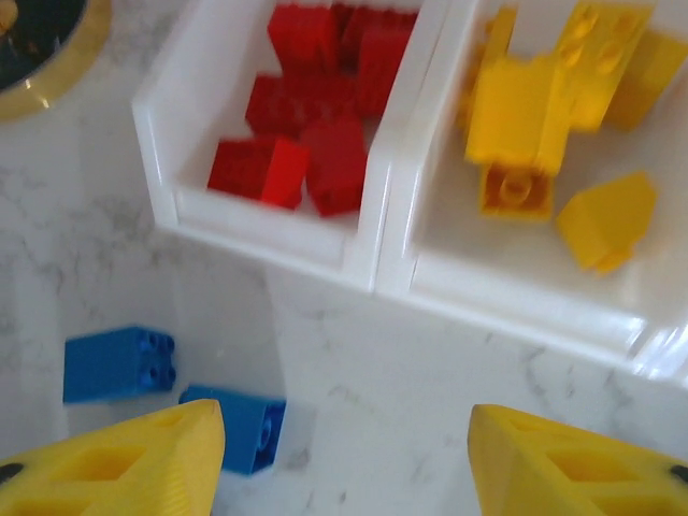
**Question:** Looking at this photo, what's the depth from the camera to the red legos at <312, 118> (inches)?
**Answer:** Somewhere near 9.2 inches.

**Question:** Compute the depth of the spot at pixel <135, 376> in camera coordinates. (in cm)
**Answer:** Looks like 19.7 centimeters.

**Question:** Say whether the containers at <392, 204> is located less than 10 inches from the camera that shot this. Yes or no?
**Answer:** Yes

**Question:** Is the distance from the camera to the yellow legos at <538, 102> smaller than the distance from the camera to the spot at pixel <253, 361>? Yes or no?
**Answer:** Yes

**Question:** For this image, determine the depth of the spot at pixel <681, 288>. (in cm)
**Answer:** I'd say 15.0 centimeters.

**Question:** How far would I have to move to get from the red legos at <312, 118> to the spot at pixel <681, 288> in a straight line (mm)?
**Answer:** About 184 millimeters.

